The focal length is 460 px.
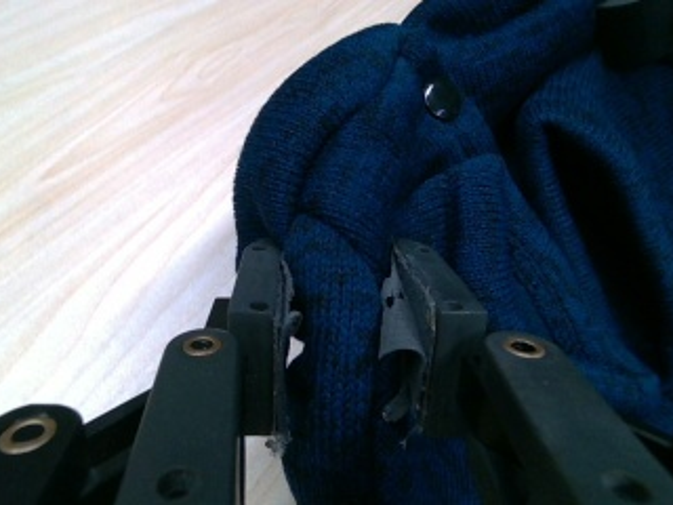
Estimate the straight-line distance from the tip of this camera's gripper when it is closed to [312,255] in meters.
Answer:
0.031

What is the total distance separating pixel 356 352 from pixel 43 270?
15.4 cm

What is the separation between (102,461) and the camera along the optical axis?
60 mm

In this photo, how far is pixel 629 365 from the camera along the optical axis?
0.350 ft

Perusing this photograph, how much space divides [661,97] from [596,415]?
12.1cm

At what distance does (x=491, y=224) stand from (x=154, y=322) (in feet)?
0.416

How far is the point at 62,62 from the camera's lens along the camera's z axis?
247 mm

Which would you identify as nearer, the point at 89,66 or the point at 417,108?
the point at 417,108

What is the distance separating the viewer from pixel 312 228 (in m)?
0.086

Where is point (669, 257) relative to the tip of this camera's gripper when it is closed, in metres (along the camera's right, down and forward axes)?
(0.080, -0.006, 0.003)

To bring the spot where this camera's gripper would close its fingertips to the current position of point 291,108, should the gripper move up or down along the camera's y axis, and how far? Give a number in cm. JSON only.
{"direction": "up", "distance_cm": 3.5}

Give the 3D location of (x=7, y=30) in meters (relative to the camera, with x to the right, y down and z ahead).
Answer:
(-0.199, -0.135, 0.259)

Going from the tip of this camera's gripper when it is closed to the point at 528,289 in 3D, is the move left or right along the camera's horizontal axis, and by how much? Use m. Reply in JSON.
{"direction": "right", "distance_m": 0.041}

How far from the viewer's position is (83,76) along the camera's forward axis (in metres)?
0.241

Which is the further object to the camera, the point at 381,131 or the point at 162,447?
the point at 381,131

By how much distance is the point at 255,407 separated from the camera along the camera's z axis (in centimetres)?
7.5

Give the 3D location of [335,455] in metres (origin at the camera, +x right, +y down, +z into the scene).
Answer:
(0.000, 0.036, 0.080)

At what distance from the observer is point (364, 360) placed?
81 millimetres

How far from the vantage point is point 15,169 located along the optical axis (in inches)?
7.91

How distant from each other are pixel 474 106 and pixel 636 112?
2.09 inches

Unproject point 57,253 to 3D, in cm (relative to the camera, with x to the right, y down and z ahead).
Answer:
(-11.5, 0.0, 17.9)

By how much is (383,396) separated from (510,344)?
26 mm

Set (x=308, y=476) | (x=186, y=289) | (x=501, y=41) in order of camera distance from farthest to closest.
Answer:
(x=186, y=289) → (x=501, y=41) → (x=308, y=476)

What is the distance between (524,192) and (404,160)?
0.037m

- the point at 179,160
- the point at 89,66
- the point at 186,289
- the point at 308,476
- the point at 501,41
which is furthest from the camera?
the point at 89,66

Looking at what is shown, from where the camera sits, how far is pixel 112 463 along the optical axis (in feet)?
0.197

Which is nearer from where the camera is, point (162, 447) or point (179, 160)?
point (162, 447)
